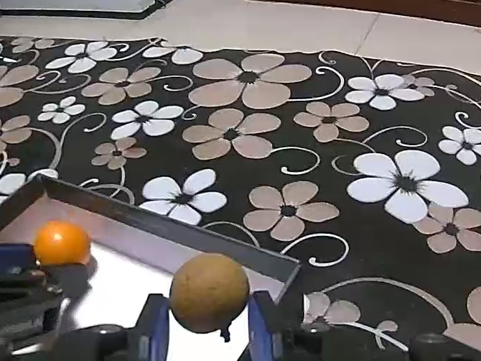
If the arm drove the camera straight at either of the orange at (62, 244) or the brown fruit at (209, 286) at the same speed, which would leave less time to stop before impact? the brown fruit
Tap the brown fruit at (209, 286) on its side nearest the orange at (62, 244). Does it scoot right or left as the camera sees it? right
To tow the orange at (62, 244) further from the centre of the photo, which side of it should the rope be tied to, right or left? left
In a camera frame with z pointing forward, is the z-offset from the brown fruit at (209, 286) to the orange at (62, 244) negative or positive? positive
